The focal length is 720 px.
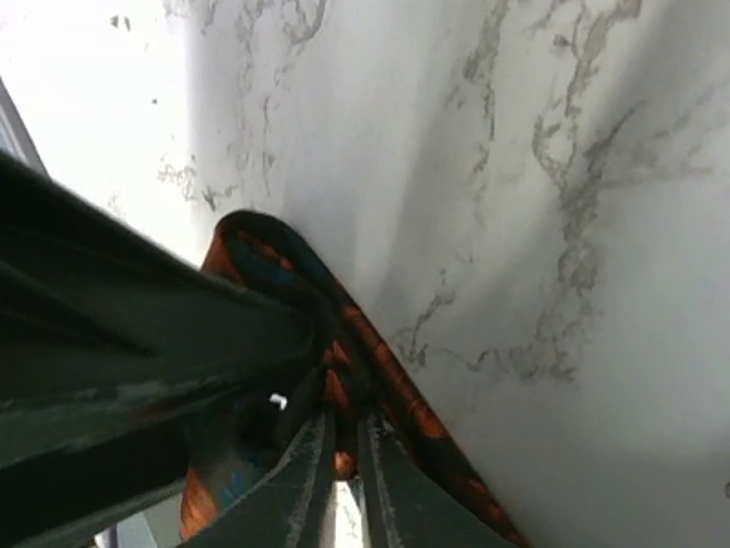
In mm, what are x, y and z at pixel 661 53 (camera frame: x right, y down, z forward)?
(32, -24, 80)

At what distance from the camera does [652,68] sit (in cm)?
8.1

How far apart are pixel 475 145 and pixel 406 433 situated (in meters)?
0.056

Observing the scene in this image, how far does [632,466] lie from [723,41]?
55mm

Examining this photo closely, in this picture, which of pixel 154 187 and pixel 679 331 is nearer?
pixel 679 331

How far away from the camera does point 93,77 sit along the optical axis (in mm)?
288

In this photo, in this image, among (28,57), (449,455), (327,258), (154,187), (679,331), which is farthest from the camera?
(28,57)

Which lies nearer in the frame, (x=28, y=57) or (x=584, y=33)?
(x=584, y=33)

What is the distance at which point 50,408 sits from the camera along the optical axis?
0.379 ft

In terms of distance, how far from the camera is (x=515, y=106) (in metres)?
0.100

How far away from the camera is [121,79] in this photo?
10.11 inches

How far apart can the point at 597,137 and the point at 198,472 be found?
11.0 cm

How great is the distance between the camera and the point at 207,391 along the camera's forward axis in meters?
0.136

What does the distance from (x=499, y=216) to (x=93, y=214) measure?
0.083m

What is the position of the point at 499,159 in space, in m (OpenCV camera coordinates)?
(0.019, -0.016, 0.105)

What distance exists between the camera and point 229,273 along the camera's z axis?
17.0 centimetres

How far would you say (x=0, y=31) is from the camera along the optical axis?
0.453 meters

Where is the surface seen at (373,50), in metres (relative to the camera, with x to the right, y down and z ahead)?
(0.001, -0.038, 0.124)

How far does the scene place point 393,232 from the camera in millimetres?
133

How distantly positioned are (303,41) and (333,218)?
0.035m

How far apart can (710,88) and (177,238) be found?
0.202 meters

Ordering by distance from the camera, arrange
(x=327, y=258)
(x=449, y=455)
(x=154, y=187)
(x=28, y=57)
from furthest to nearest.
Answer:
1. (x=28, y=57)
2. (x=154, y=187)
3. (x=327, y=258)
4. (x=449, y=455)

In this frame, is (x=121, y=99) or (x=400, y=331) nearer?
(x=400, y=331)
